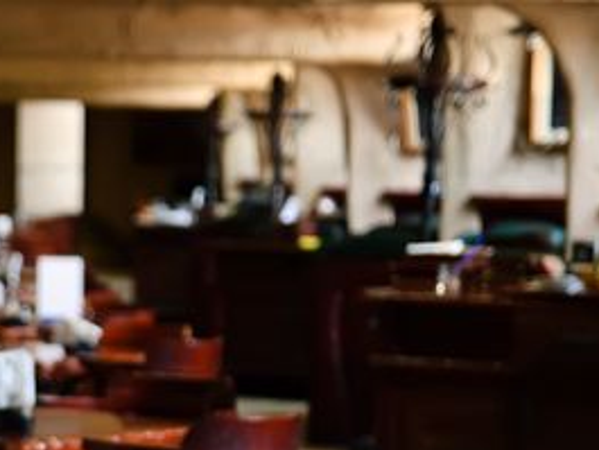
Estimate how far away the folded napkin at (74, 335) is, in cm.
959.4
